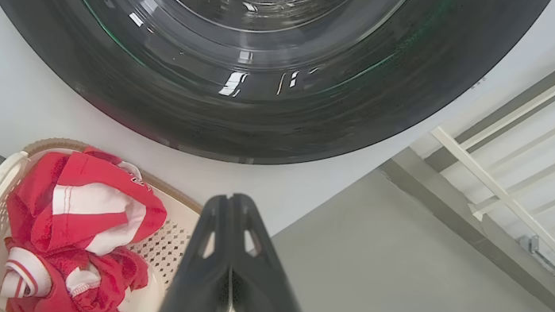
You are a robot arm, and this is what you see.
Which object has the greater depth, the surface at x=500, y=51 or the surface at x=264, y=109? The surface at x=264, y=109 lies farther out.
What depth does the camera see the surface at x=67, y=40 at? Approximately 361 millimetres.
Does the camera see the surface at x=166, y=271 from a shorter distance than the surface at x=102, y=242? nope
